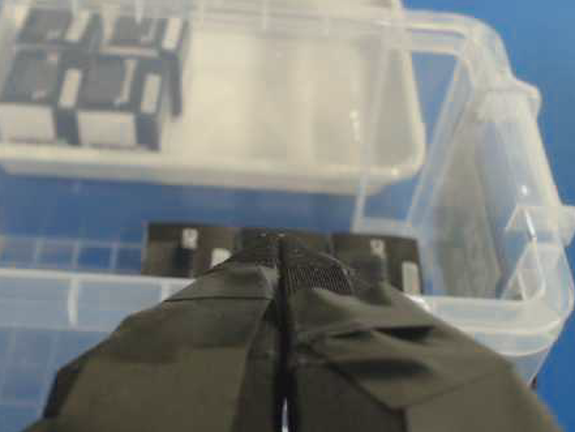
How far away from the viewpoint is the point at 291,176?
0.45m

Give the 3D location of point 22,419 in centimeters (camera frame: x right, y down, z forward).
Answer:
(-11.0, 8.4, 34.3)

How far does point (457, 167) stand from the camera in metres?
0.42

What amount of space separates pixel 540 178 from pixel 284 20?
0.468ft

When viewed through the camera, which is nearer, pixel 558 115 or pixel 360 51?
pixel 360 51

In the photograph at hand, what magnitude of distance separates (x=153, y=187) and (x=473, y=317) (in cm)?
23.9

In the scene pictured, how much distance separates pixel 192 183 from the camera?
0.46 m

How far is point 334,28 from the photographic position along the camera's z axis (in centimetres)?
40.1

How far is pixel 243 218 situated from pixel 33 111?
0.418 ft

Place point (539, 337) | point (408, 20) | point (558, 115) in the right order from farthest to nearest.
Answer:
point (558, 115), point (408, 20), point (539, 337)

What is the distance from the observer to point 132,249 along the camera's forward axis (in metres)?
0.46

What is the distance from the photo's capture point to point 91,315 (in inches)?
11.19

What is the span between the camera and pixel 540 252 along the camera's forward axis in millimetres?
310

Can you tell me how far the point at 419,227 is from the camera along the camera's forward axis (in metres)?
0.47

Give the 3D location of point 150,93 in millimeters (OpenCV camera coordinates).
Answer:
(-72, -65, 438)

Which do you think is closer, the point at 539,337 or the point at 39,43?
the point at 539,337

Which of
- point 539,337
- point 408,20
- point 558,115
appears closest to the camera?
point 539,337

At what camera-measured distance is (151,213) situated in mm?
470

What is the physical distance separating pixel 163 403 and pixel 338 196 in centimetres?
41.2

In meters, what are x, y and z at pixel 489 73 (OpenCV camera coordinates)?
(0.094, -0.066, 0.386)

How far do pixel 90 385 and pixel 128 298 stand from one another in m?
0.21

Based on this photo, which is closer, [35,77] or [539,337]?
[539,337]

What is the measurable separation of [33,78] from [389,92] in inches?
7.23
